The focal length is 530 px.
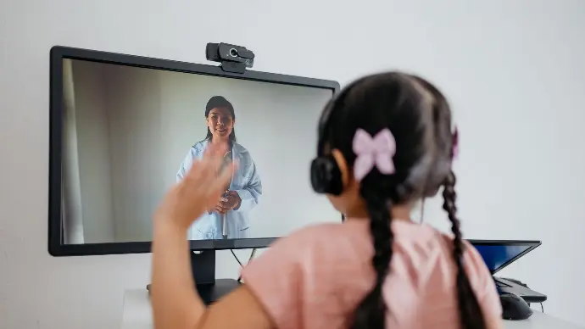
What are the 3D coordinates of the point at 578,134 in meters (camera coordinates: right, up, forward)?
(0.86, 0.09, 1.61)

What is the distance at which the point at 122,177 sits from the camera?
32.9 inches

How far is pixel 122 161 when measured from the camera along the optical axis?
84 cm

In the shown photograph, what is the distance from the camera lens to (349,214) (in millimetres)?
563

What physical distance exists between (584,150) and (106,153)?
4.62 feet

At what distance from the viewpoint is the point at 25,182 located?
38.1 inches

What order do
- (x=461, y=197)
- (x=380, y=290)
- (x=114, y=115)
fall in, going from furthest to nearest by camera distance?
(x=461, y=197) → (x=114, y=115) → (x=380, y=290)

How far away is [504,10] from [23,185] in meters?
1.30

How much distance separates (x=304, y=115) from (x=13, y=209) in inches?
21.8

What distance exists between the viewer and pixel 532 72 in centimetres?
154

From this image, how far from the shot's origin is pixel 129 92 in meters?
0.85

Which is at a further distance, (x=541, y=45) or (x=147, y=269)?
(x=541, y=45)

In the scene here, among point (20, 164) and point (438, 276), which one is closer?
point (438, 276)

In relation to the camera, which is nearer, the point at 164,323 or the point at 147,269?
the point at 164,323

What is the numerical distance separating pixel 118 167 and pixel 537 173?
3.93 feet

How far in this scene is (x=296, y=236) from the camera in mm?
515

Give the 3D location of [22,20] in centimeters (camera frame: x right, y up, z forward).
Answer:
(-49, 26, 98)

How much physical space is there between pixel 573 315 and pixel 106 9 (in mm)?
1493

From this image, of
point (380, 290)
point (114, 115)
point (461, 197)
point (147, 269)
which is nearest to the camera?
point (380, 290)

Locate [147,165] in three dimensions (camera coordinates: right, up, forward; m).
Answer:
(-0.23, 0.00, 0.86)

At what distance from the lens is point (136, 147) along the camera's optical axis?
0.85 metres

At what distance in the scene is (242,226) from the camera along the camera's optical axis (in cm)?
93

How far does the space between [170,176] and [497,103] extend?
1005 mm
